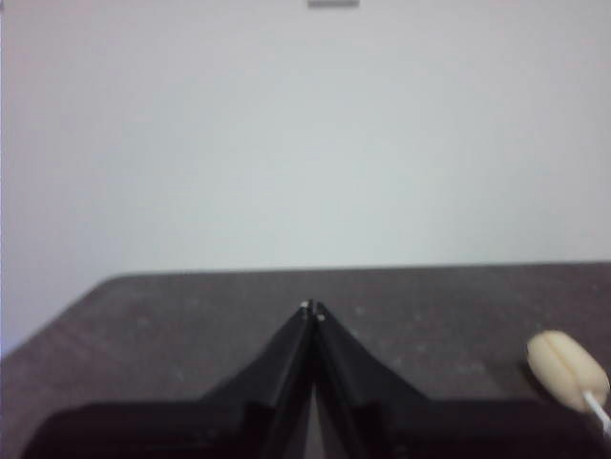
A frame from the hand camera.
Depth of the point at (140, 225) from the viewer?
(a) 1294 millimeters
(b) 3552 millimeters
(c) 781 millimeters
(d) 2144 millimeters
(c) 781 millimeters
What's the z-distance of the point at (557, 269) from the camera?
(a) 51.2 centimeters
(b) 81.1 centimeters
(b) 81.1 centimeters
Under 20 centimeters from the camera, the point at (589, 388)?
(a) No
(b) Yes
(a) No
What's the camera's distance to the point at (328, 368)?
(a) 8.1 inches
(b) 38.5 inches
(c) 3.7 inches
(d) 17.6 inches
(c) 3.7 inches
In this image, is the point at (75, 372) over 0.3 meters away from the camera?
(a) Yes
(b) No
(a) Yes
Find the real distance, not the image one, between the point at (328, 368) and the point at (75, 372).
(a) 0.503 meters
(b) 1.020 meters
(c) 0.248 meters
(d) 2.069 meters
(a) 0.503 meters
